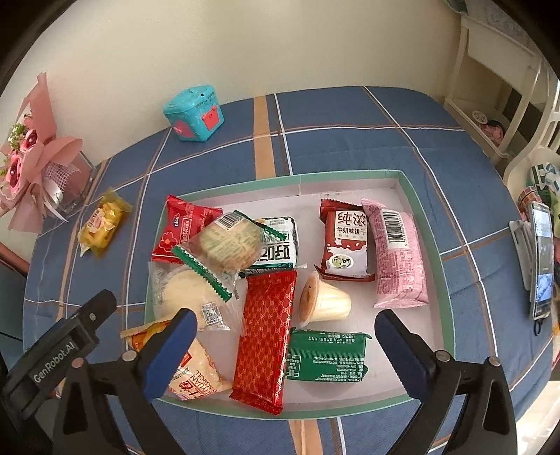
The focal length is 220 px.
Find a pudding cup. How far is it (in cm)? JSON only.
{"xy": [324, 303], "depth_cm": 15.7}
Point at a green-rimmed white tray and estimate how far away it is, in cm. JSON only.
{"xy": [433, 266], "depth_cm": 17.4}
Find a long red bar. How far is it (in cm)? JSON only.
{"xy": [266, 333], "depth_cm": 16.0}
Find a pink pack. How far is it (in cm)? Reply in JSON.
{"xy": [397, 256], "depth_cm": 15.9}
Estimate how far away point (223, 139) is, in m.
0.311
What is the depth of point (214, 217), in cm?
21.9
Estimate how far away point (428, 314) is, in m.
0.167
